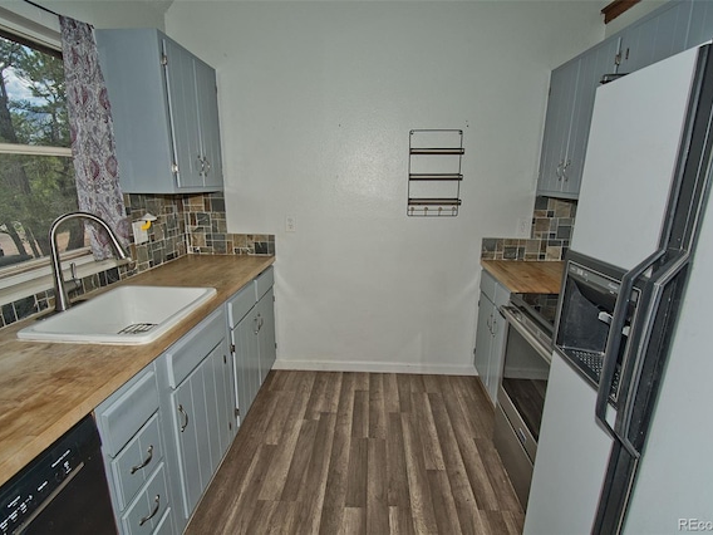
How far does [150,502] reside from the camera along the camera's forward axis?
1245mm

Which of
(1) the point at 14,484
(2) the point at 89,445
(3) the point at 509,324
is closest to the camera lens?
(1) the point at 14,484

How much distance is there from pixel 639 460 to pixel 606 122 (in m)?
0.86

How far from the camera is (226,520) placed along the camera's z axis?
5.40 feet

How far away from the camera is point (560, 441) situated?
1153 millimetres

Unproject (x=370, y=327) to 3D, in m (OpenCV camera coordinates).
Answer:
(0.12, 0.47, 2.85)

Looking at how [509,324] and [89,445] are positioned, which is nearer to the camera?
[89,445]

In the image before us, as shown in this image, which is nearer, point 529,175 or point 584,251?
point 584,251

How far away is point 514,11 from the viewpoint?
2313 millimetres

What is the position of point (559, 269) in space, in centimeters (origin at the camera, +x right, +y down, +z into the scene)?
(140, 1, 247)

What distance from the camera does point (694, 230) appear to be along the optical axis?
71 cm

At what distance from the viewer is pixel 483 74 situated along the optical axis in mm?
2407

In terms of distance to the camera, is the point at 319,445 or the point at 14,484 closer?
the point at 14,484

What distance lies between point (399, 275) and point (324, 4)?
191 centimetres

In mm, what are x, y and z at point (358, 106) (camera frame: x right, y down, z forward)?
(14, -1122, 2494)

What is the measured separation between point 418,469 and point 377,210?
1681 mm

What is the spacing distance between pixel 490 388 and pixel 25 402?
7.66 ft

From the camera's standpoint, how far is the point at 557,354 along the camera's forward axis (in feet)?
3.88

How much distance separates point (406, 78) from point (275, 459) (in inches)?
99.2

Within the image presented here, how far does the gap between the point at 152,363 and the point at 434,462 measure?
1.56 meters

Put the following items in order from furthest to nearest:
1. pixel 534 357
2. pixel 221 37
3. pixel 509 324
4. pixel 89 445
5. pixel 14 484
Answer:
pixel 221 37
pixel 509 324
pixel 534 357
pixel 89 445
pixel 14 484

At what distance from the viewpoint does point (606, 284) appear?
95 centimetres

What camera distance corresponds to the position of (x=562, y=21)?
231 cm
